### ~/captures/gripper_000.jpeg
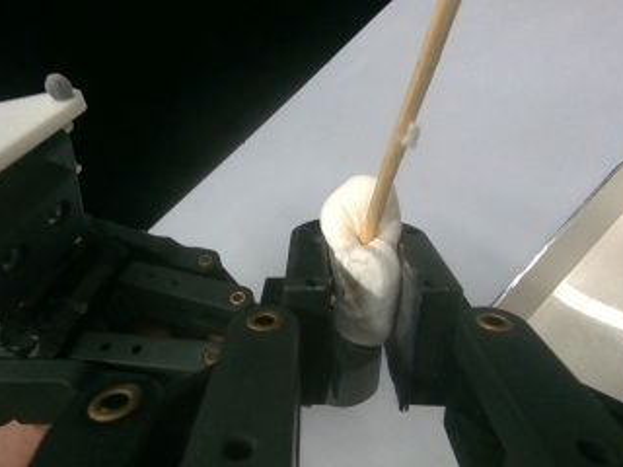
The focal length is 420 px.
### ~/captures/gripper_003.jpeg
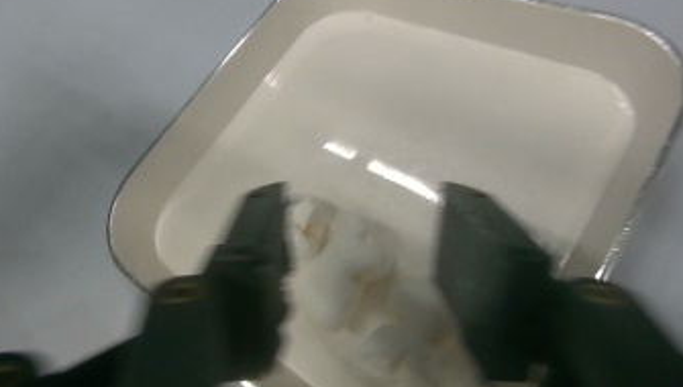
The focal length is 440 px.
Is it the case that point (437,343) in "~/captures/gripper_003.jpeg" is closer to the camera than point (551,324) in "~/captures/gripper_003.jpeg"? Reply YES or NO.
NO
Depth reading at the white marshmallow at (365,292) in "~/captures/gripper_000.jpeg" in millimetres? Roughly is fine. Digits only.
89
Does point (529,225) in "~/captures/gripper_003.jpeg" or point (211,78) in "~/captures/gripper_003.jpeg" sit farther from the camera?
point (211,78) in "~/captures/gripper_003.jpeg"
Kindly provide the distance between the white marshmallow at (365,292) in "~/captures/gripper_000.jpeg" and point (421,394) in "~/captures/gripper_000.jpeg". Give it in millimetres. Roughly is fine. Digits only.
23
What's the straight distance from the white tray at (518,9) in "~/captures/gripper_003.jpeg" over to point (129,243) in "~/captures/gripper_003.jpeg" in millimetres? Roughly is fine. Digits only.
159
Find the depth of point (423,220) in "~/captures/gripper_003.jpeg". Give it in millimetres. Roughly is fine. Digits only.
143
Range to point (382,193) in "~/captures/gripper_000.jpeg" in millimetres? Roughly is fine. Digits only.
91
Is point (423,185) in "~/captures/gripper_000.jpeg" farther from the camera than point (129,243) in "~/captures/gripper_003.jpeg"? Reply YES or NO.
YES
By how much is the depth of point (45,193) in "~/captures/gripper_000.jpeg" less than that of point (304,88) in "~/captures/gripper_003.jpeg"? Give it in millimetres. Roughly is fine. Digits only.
51
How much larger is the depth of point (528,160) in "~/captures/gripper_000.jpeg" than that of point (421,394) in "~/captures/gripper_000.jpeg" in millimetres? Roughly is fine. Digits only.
155
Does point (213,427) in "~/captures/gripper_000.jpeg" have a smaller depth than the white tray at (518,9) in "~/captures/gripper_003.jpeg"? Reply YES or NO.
YES
